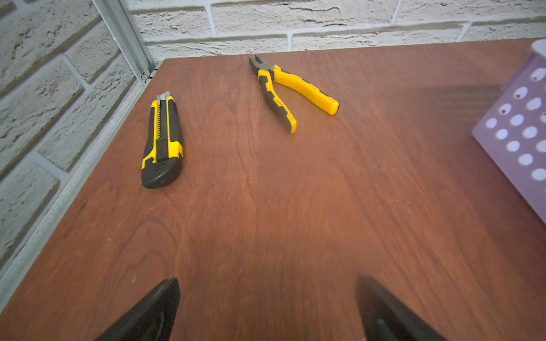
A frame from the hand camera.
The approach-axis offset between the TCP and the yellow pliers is 25.8 cm.
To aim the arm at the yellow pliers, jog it 0.1 cm to the right and 8.5 cm up.
